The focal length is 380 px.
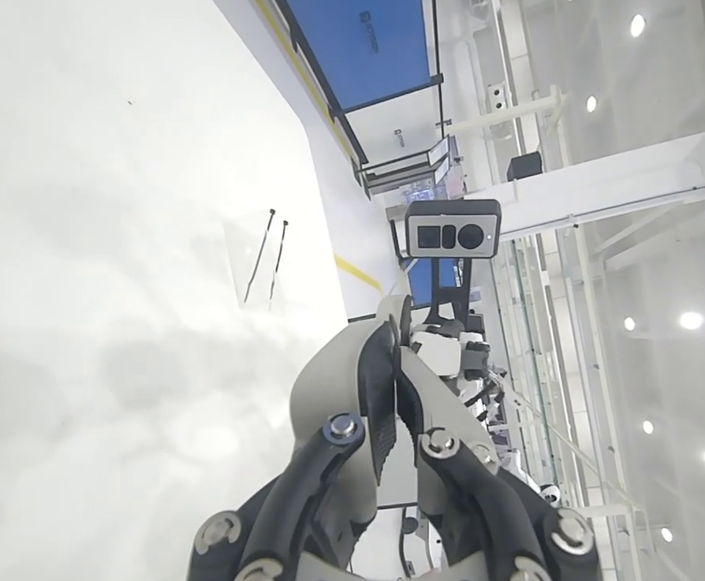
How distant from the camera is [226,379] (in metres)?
0.33

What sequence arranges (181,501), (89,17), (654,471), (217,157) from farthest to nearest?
(654,471), (217,157), (89,17), (181,501)

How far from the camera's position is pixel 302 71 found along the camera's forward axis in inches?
107.47

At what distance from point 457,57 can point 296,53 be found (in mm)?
2608

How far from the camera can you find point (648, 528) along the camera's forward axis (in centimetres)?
344.4

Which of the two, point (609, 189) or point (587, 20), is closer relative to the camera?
point (609, 189)

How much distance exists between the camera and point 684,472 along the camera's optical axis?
294.3 cm

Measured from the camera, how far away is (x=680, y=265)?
2.96 metres

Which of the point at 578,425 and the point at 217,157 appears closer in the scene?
the point at 217,157

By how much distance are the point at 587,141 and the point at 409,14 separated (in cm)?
265.0

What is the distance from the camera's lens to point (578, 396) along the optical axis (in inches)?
177.35

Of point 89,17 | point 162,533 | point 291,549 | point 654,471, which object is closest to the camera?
point 291,549

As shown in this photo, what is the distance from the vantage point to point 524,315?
15.488 ft

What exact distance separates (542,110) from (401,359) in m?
5.34

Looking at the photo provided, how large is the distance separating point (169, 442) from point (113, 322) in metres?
0.09

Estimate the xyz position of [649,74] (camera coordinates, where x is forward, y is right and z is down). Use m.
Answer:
(3.003, 2.478, -1.816)

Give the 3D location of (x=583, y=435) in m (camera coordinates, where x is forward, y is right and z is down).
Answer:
(4.418, 3.181, 1.969)

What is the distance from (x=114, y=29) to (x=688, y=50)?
3863mm

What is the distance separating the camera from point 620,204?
2.62 meters

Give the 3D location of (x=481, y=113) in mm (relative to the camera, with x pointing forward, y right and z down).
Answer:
(4496, 1547, -2092)

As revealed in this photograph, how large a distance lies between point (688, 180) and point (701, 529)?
3204 mm

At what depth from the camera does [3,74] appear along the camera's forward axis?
220 mm

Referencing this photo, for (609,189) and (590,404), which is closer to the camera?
(609,189)
